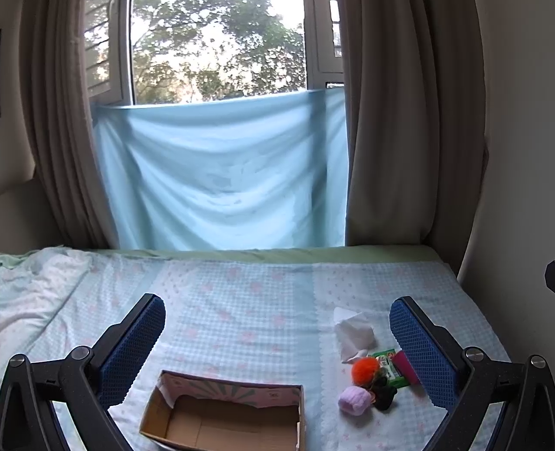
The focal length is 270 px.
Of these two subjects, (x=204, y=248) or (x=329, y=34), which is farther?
(x=204, y=248)

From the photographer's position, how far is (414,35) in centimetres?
65.5

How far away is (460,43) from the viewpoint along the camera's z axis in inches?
25.75

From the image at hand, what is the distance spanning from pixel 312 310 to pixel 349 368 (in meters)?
0.23

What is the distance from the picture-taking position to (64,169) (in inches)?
38.92

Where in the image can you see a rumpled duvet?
[4, 301]

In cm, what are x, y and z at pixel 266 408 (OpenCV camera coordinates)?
(-2.7, 41.6, 50.5)

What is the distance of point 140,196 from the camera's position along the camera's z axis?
1.28 meters

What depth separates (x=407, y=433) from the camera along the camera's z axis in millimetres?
397

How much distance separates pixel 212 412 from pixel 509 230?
108.0 cm

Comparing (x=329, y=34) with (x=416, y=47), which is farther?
(x=329, y=34)

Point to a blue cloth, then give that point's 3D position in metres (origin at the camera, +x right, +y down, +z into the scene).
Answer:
(218, 181), at (-0.276, -0.204, 1.222)

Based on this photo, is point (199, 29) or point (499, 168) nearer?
point (499, 168)

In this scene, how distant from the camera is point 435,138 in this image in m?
0.85

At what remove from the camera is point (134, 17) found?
89.4 centimetres

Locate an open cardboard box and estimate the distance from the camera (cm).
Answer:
(227,421), 47.5 cm

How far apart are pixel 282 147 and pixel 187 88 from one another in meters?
0.53

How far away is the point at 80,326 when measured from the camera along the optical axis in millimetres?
710

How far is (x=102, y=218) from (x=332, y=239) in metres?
1.16

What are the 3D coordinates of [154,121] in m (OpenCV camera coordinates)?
(-0.585, -0.492, 1.105)
